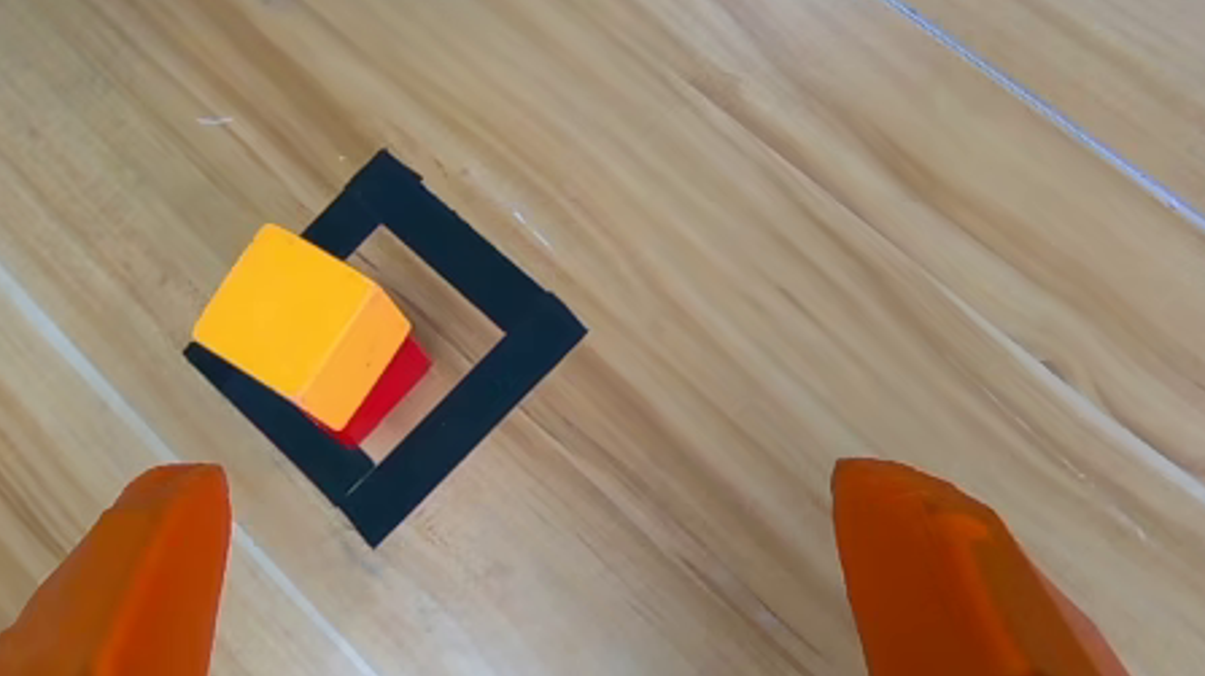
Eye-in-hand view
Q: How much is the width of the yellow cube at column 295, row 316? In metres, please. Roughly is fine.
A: About 0.05 m
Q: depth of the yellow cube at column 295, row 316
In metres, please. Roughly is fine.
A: About 0.28 m
